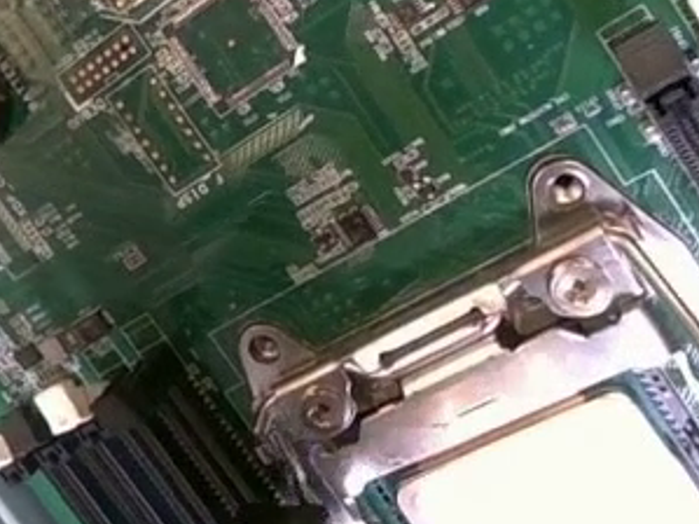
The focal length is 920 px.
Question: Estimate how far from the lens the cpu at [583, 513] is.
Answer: roughly 6.1 inches

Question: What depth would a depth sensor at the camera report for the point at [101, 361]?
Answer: roughly 6.7 inches

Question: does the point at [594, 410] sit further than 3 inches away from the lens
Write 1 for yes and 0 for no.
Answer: 1

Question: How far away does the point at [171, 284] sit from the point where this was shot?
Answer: roughly 6.4 inches

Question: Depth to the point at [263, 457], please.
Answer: roughly 6.5 inches

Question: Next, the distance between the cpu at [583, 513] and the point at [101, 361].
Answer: roughly 3.4 inches

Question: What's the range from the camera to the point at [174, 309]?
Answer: roughly 6.5 inches

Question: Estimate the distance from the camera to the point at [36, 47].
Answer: roughly 5.8 inches

